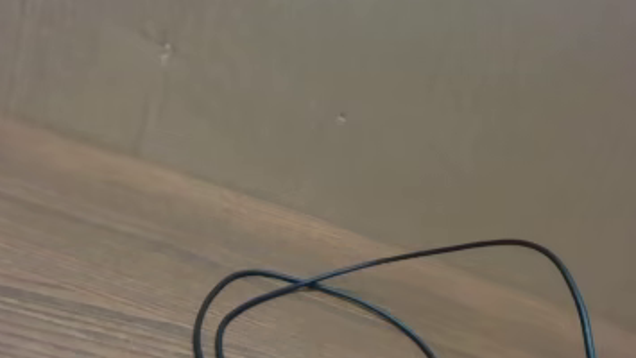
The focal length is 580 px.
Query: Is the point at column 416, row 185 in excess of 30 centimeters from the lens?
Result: Yes.
